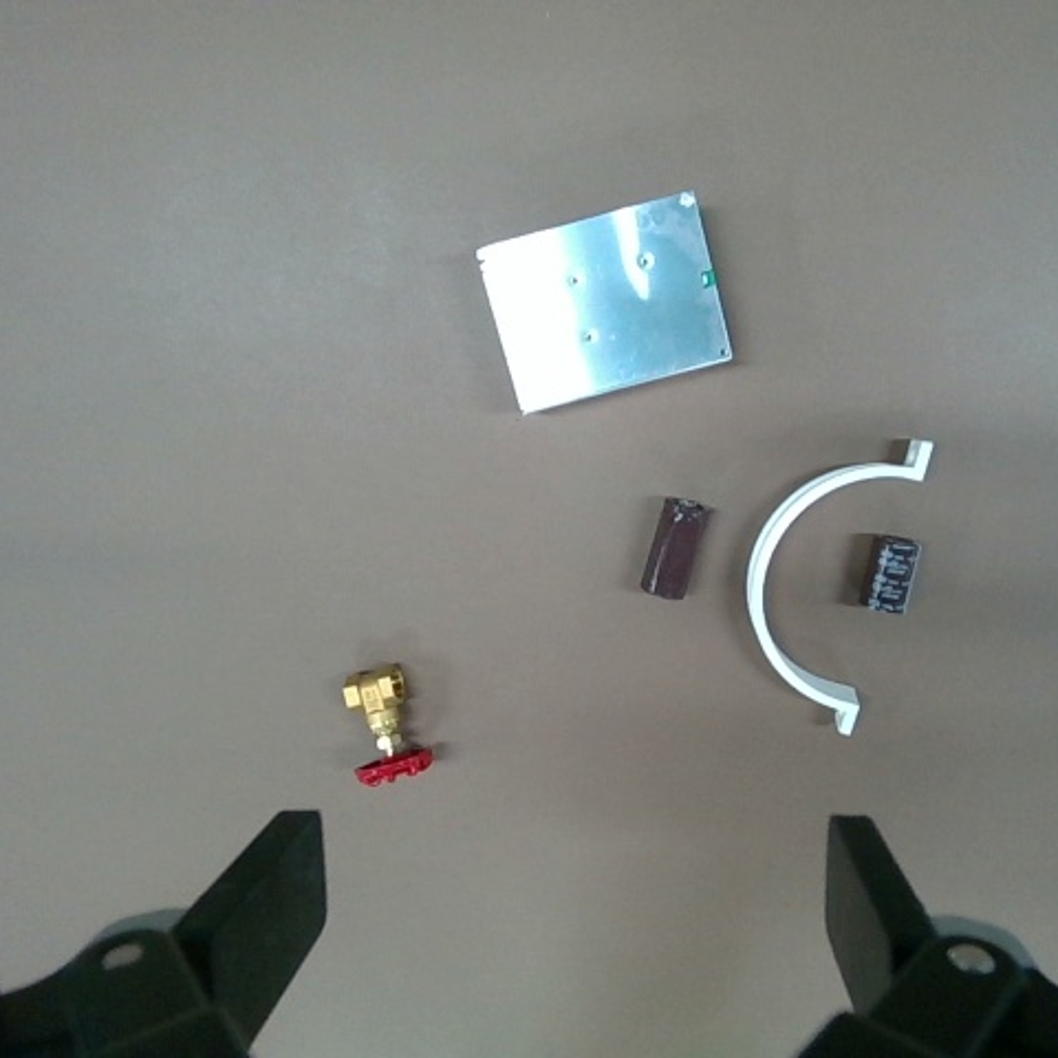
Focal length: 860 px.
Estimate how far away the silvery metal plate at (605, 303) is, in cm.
50.0
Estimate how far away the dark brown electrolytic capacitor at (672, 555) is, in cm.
54.7
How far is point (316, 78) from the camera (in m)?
0.51
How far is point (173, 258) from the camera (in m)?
0.53
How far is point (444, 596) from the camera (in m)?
0.58
